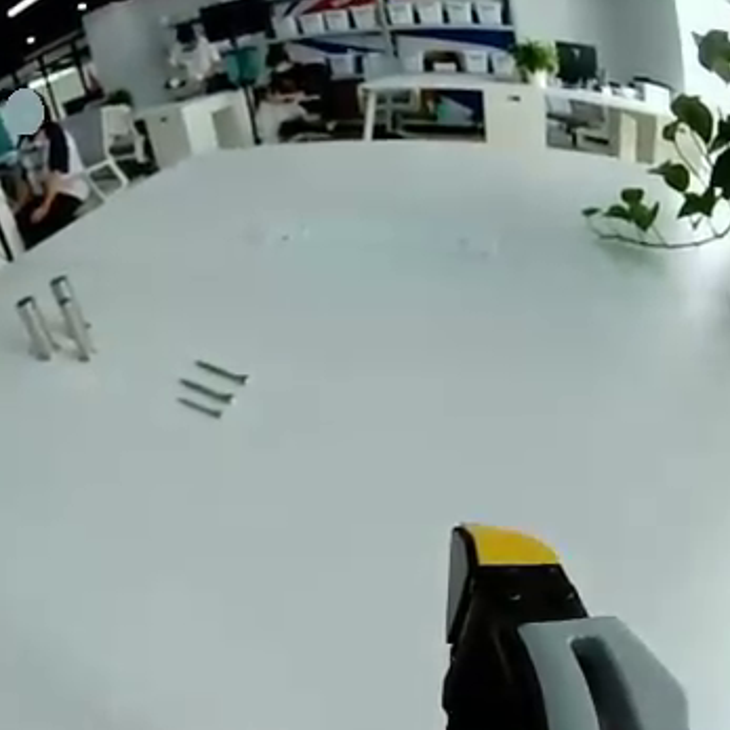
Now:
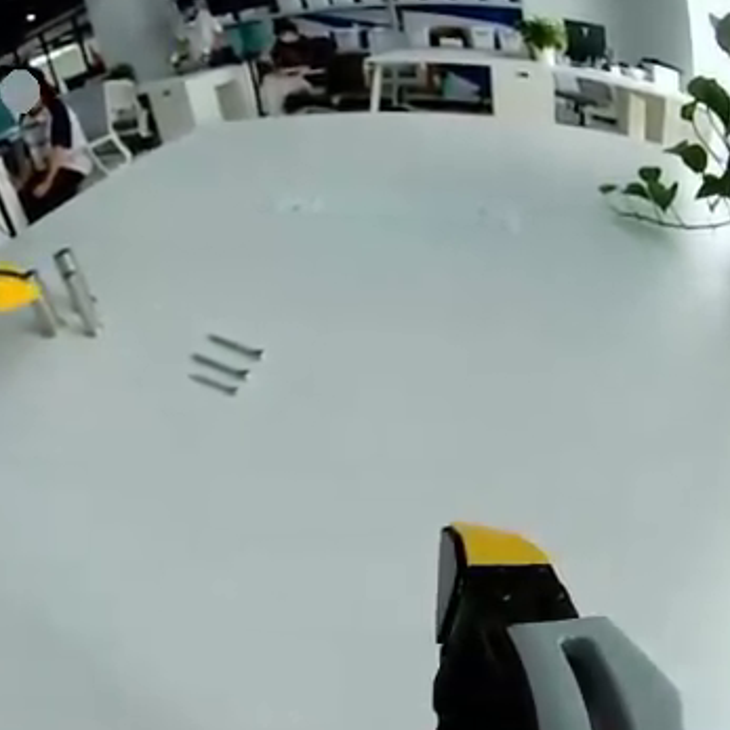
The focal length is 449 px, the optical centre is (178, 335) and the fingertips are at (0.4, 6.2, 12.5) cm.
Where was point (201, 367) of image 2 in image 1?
[188, 391]
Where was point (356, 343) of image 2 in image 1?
[338, 369]
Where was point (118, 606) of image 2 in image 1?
[106, 617]
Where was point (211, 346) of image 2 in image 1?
[198, 371]
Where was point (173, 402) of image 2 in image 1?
[160, 426]
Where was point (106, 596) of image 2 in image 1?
[94, 607]
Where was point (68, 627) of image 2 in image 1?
[57, 637]
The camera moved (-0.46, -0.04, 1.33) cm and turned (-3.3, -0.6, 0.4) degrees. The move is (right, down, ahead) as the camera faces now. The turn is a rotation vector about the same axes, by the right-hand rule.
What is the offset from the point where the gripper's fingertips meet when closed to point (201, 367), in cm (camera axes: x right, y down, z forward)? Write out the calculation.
In image 1: (188, 391)
Lens distortion: small
Without the rotation = (188, 391) rotated by (3.3, 0.6, -0.4) degrees = (193, 365)
Shift in x = 193 - 201 = -8 px, too small to triangulate
Estimated depth ≈ 32.7 cm
Right of the camera = (x - centre x) * depth / focal length = (201 - 178) * 32.7 / 449 = 1.7 cm
Down from the camera = (y - centre y) * depth / focal length = (367 - 335) * 32.7 / 449 = 2.3 cm
Offset = (right, down, depth) - fingertips = (1.7, 2.3, 32.7) - (0.4, 6.2, 12.5) = (1.3, -3.9, 20.2) cm
Between the fingers? no
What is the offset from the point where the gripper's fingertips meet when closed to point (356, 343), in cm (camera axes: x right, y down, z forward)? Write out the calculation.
In image 1: (338, 369)
Lens distortion: too large to triangulate
Estimated depth ≈ 30.2 cm
Right of the camera ≈ 12.7 cm
Down from the camera ≈ 0.6 cm
Offset = (right, down, depth) - fingertips = (12.7, 0.6, 30.2) - (0.4, 6.2, 12.5) = (12.3, -5.6, 17.7) cm
Between the fingers? no
